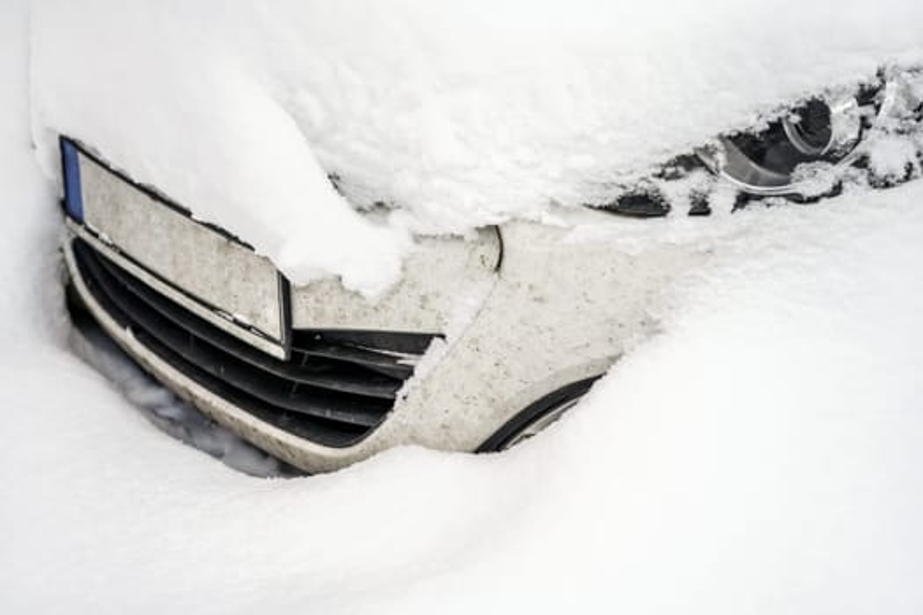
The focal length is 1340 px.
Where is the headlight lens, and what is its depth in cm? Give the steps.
Location: (790, 144)
Edges: (716, 173), (874, 111)
Apparent size = sqrt((874 - 716)^2 + (173 - 111)^2) = 170 px
True size: about 20.8 cm
Distance from the camera = focal length * true size / apparent size = 1340 * 20.8 / 170 = 164.0 cm
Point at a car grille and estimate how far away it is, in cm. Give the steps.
Location: (259, 380)
Edges: (79, 271), (392, 405)
Apparent size = sqrt((392 - 79)^2 + (405 - 271)^2) = 340 px
True size: about 51.6 cm
Distance from the camera = focal length * true size / apparent size = 1340 * 51.6 / 340 = 203.4 cm
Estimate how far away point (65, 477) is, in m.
1.97
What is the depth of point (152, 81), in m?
1.94
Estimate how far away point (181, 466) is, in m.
2.03
